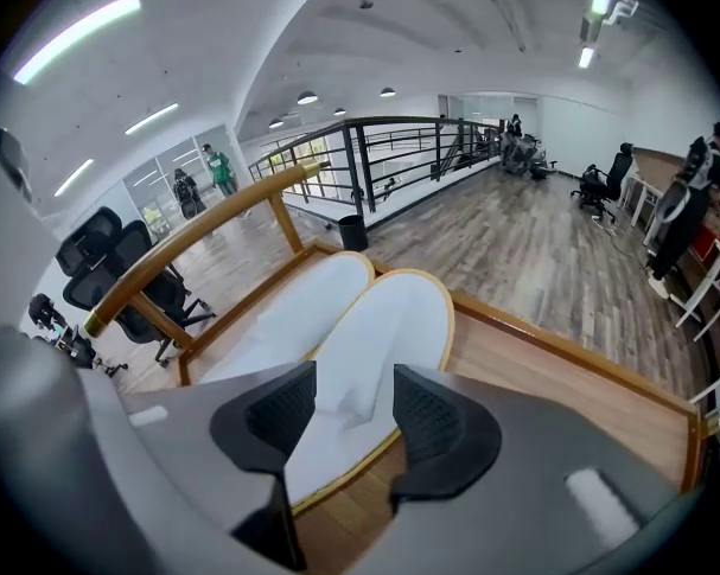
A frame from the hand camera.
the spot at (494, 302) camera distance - 0.89 meters
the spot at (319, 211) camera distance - 2.13 meters
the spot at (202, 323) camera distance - 1.25 meters
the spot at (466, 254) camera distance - 1.22 meters
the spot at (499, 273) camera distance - 1.03 meters
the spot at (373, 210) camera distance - 1.76 meters
